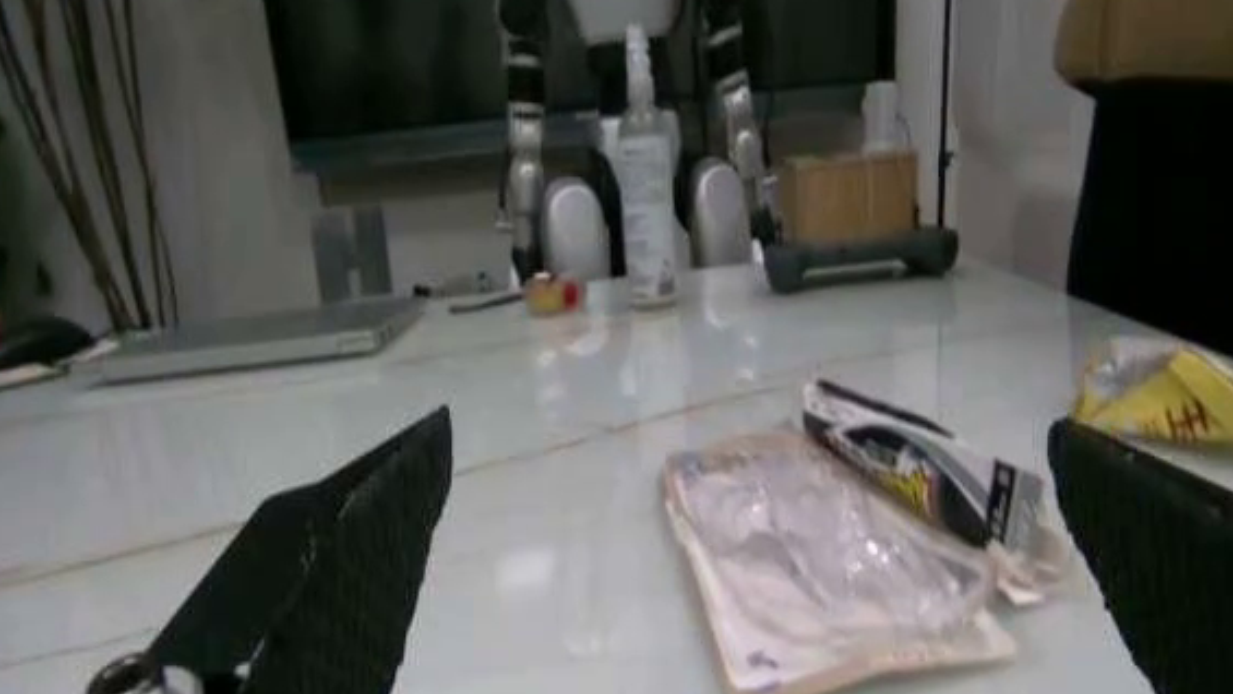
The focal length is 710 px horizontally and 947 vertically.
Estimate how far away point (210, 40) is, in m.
2.28
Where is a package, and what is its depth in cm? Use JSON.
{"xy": [836, 561], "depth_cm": 30.5}
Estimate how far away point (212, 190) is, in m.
2.39
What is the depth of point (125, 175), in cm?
230.8
